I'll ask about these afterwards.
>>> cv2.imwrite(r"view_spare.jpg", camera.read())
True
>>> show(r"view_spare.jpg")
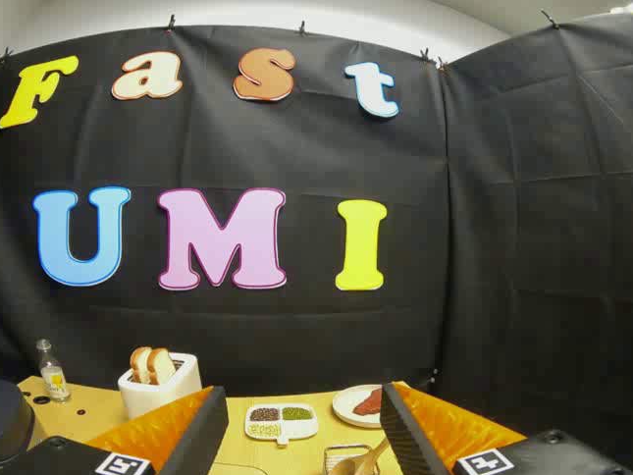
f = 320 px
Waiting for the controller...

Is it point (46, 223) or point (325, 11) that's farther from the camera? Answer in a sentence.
Ranking point (46, 223) and point (325, 11) by depth, the farther comes out as point (325, 11).

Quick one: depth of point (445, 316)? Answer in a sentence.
The estimated depth of point (445, 316) from the camera is 110.3 cm.

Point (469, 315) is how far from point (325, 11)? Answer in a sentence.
In the real scene, point (325, 11) and point (469, 315) are separated by 167.2 cm, point to point.

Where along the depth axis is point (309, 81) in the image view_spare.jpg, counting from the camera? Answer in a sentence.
The distance from the camera to point (309, 81) in the image view_spare.jpg is 103.8 cm.

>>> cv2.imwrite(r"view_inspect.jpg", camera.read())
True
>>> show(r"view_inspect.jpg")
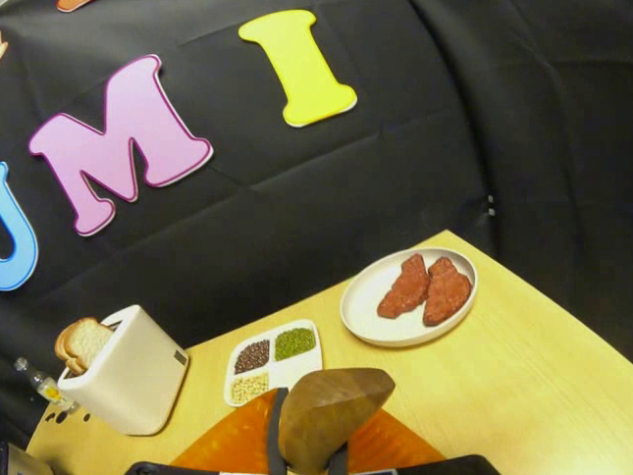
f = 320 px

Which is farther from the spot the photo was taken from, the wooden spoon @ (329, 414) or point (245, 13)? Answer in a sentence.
For the wooden spoon @ (329, 414) versus point (245, 13), the deeper object is point (245, 13).

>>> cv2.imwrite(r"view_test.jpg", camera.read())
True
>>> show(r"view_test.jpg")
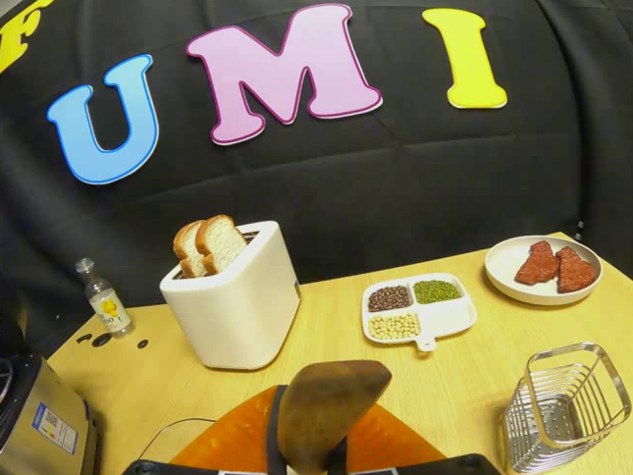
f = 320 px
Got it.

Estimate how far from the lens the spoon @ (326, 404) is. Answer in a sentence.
The camera is separated from the spoon @ (326, 404) by 7.7 cm.

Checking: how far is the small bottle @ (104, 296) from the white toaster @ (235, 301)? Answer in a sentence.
Going straight from the small bottle @ (104, 296) to the white toaster @ (235, 301) covers 36.5 cm.

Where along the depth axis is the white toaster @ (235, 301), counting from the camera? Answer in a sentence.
Seen from the camera, the white toaster @ (235, 301) lies at a depth of 35.7 cm.

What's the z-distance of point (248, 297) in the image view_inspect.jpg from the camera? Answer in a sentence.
The depth of point (248, 297) in the image view_inspect.jpg is 67.0 cm.

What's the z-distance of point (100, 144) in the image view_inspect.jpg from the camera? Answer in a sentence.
Seen from the camera, point (100, 144) in the image view_inspect.jpg lies at a depth of 51.0 cm.

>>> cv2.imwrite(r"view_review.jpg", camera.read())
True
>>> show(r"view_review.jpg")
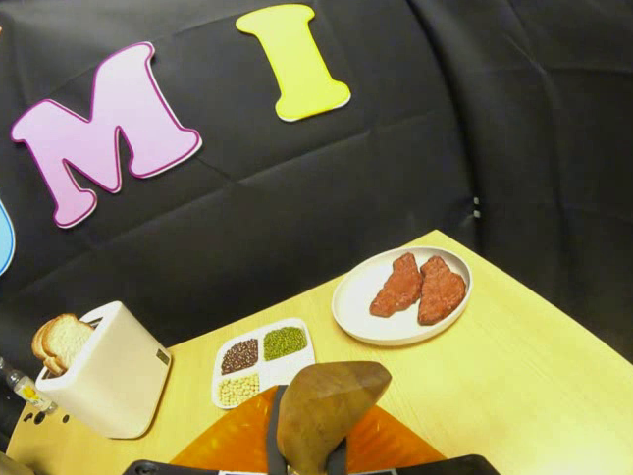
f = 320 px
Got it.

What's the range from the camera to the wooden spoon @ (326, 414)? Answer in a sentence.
The image puts the wooden spoon @ (326, 414) at a depth of 7.7 cm.

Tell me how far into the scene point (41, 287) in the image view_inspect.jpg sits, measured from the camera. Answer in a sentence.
Along the camera's viewing axis, point (41, 287) in the image view_inspect.jpg is 54.0 cm out.

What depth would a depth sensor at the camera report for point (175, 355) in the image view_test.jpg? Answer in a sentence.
The range from the camera to point (175, 355) in the image view_test.jpg is 46.1 cm.

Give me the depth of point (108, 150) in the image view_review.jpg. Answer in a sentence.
The depth of point (108, 150) in the image view_review.jpg is 49.3 cm.

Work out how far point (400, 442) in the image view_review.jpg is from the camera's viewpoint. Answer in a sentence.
The distance from the camera to point (400, 442) in the image view_review.jpg is 8.0 cm.

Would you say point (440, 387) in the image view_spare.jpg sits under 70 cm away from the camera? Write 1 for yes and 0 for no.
0

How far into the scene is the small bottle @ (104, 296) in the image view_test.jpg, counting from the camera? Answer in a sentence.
The depth at the small bottle @ (104, 296) in the image view_test.jpg is 51.8 cm.

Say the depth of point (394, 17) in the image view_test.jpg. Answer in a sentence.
Measured from the camera, point (394, 17) in the image view_test.jpg is 53.8 cm away.

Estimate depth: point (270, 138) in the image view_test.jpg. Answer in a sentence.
Point (270, 138) in the image view_test.jpg is at a depth of 60.8 cm.

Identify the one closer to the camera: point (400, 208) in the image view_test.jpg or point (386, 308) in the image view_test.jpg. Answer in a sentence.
Between point (400, 208) in the image view_test.jpg and point (386, 308) in the image view_test.jpg, the one that comes first in depth is point (386, 308) in the image view_test.jpg.

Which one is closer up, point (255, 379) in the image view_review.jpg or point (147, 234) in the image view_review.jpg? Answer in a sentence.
Comparing how far point (255, 379) in the image view_review.jpg and point (147, 234) in the image view_review.jpg are from the camera, the nearer is point (255, 379) in the image view_review.jpg.

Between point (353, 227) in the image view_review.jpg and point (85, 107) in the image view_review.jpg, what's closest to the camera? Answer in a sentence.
Between point (353, 227) in the image view_review.jpg and point (85, 107) in the image view_review.jpg, the one closer to the camera is point (85, 107) in the image view_review.jpg.

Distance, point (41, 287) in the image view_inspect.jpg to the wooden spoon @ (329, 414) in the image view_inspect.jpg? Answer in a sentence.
The actual distance between point (41, 287) in the image view_inspect.jpg and the wooden spoon @ (329, 414) in the image view_inspect.jpg is close to 81.3 cm.

